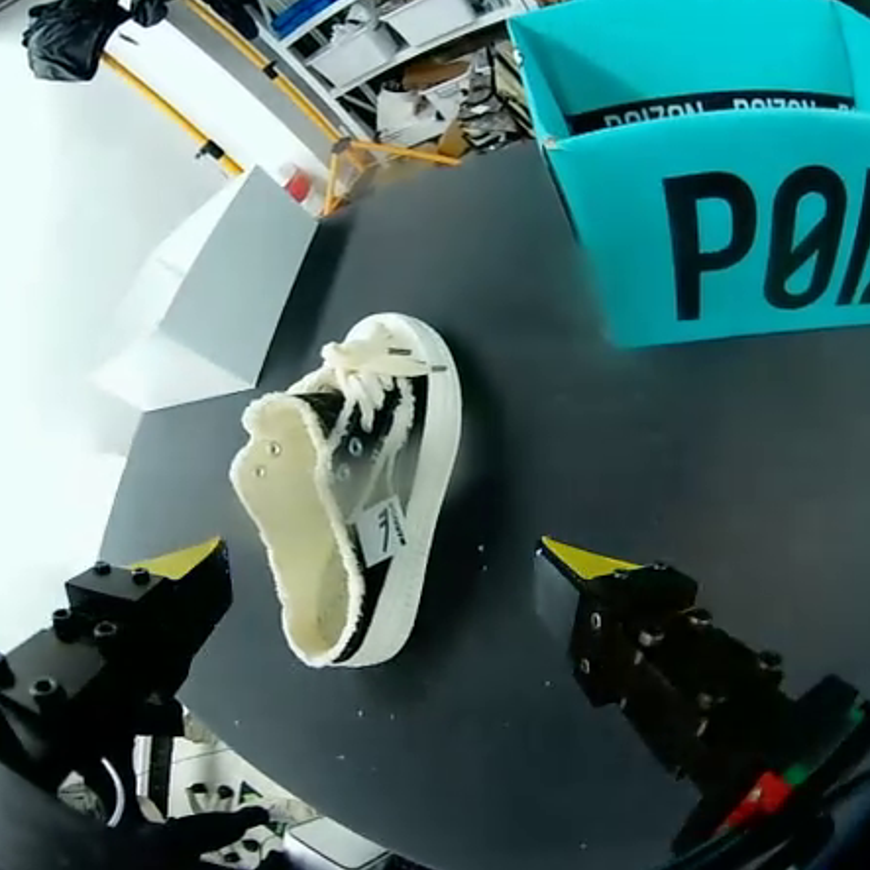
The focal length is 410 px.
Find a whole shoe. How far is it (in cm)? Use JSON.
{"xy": [354, 476], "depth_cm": 21.6}
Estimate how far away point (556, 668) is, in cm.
17.7
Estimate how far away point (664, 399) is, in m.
0.208
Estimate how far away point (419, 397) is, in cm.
26.4
